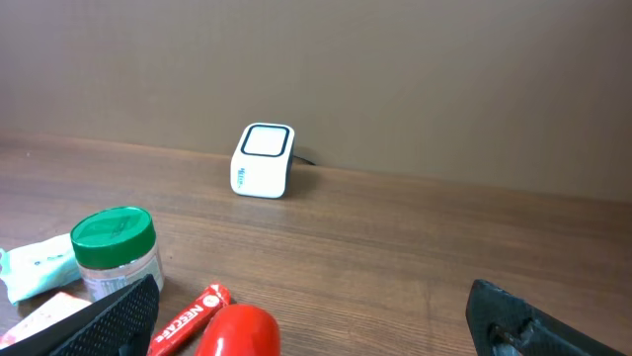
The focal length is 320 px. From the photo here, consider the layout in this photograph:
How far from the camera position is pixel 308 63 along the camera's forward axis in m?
0.57

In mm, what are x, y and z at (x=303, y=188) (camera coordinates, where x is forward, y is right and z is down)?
(555, -16, 20)

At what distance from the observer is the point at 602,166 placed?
1.829 feet

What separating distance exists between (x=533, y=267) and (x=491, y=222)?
4.00 inches

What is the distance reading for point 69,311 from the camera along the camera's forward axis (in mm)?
268

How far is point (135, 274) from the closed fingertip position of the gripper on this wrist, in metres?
0.25

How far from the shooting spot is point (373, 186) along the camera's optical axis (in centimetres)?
57.6

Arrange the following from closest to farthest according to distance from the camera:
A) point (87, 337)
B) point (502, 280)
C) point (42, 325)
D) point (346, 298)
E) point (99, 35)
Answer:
point (87, 337) < point (42, 325) < point (346, 298) < point (502, 280) < point (99, 35)

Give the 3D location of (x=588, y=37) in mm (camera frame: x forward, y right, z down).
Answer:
(483, 418, -212)

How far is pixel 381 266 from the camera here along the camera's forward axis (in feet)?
1.26

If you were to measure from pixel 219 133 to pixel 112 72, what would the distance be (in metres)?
0.25

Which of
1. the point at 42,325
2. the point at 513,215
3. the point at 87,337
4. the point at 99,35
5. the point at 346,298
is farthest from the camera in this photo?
the point at 99,35

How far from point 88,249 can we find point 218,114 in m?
0.42

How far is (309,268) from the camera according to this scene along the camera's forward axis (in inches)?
14.75

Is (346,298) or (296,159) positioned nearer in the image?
(346,298)

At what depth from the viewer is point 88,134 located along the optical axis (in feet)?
2.37

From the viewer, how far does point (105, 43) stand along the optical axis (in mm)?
622

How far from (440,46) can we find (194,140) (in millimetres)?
507

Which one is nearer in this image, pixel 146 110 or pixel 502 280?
pixel 502 280

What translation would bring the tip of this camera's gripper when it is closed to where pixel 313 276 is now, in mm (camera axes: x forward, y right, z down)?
(268, 1, 78)

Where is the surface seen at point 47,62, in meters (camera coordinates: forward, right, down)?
(0.661, -0.553, -0.237)

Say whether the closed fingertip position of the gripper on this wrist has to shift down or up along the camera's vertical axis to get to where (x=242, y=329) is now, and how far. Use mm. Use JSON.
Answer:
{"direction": "down", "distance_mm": 72}

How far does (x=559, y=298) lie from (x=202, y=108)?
2.090 ft

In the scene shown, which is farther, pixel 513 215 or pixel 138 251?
pixel 513 215

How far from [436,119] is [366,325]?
402mm

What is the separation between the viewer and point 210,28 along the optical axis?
575 mm

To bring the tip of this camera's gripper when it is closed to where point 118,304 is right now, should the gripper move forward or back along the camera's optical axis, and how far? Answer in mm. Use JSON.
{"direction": "back", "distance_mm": 18}
